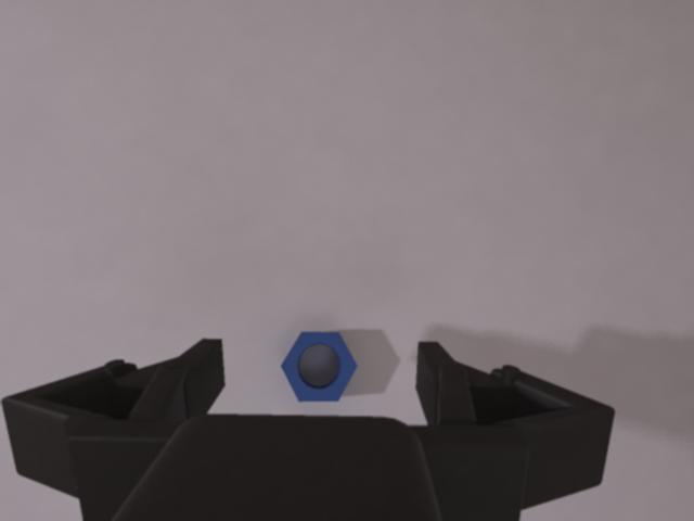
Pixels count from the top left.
Input: Could you estimate how far the nut at x=331, y=390 is from the camera? Use a full sentence.
Output: From the lens, the nut at x=331, y=390 is about 16.3 centimeters away.
Input: How far does the camera sit from pixel x=101, y=186? Use a full sentence.
Output: From the viewpoint of this photo, pixel x=101, y=186 is 19.7 centimeters away.
Input: Need to know the nearer one: pixel x=296, y=404 or pixel x=294, y=138. Use a full sentence.
Output: Of the two, pixel x=296, y=404 and pixel x=294, y=138, the one nearest the camera is pixel x=296, y=404.
Input: Tell me the distance between the camera and pixel x=341, y=41. Use a full sentence.
Output: Seen from the camera, pixel x=341, y=41 lies at a depth of 23.8 centimeters.
Input: Range to pixel x=622, y=487? Tell me briefly.
Output: The depth of pixel x=622, y=487 is 17.9 centimeters.
Input: In the actual world, pixel x=463, y=106 is how far from the nut at x=331, y=390? Tell me briefly.
Output: From pixel x=463, y=106 to the nut at x=331, y=390 it is 19.8 centimeters.
Input: Between pixel x=622, y=487 and pixel x=341, y=41, how far is it? Tell me briefly.
Output: The distance from pixel x=341, y=41 to pixel x=622, y=487 is 31.2 centimeters.
